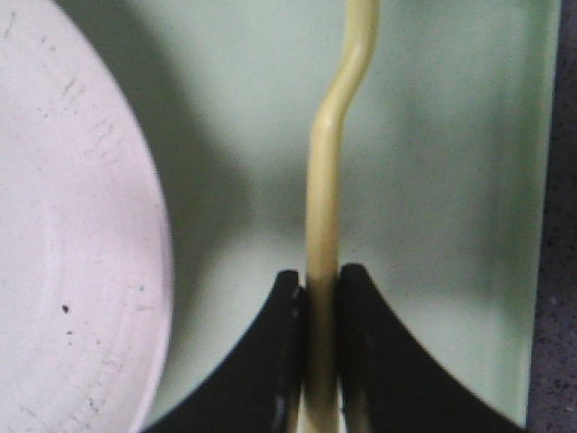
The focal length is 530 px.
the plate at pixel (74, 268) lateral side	left
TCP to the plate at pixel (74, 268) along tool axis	1.7 in
